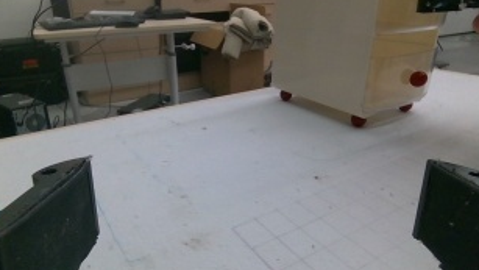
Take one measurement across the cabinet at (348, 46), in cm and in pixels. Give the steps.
Physical size ≈ 19.3 cm
Endpoints: (273, 46), (436, 46)
Apparent size = 436 - 273 = 163 px
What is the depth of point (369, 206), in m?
0.26
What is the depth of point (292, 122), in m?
0.43
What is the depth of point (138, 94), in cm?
213.5
